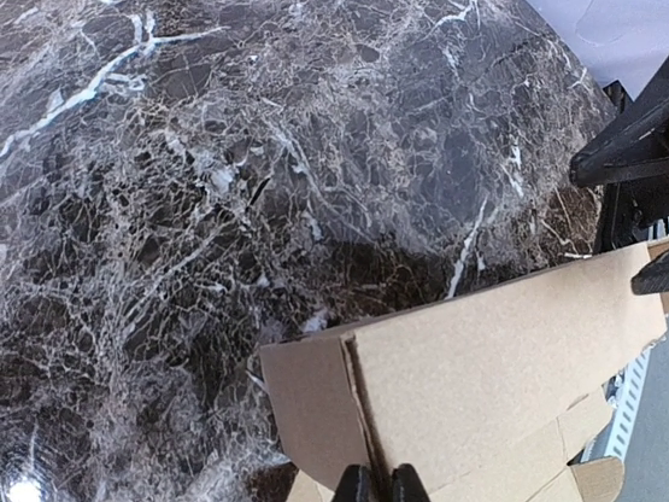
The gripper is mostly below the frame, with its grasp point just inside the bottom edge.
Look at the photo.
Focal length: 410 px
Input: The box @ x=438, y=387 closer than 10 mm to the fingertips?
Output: no
